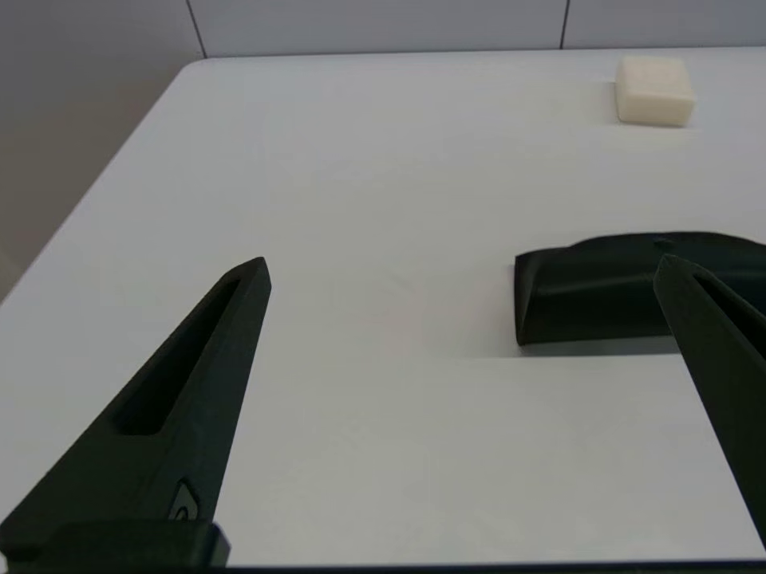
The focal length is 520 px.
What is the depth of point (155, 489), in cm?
6.6
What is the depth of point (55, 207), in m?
0.740
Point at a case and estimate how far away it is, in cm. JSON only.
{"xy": [629, 288], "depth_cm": 27.3}
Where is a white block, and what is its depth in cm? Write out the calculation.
Position in the image: (655, 88)
Endpoints: (613, 91), (692, 91)
Apparent span = 692 - 613 = 79 px
Actual span ≈ 6.5 cm
Distance = focal length * actual span / apparent span = 520 * 6.5 / 79 = 42.8 cm
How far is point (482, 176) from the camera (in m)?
0.408
